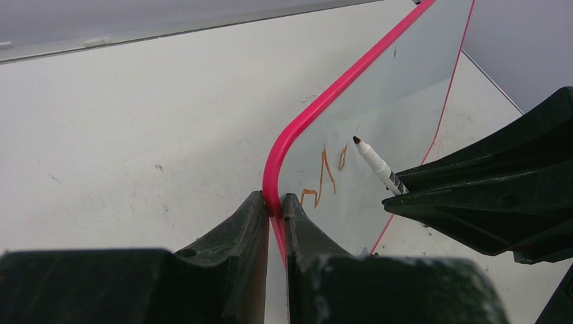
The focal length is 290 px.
<question>The white marker at <378, 165> left of the gripper? (yes/no)</question>
<answer>no</answer>
<question>How far ahead of the fingertips is the white marker at <378, 165>, measured along the gripper's pointing direction?</question>
<answer>about 4 cm</answer>
<question>From the tips of the fingers, how far is it to the whiteboard at <380, 104>?</question>
<answer>about 11 cm</answer>
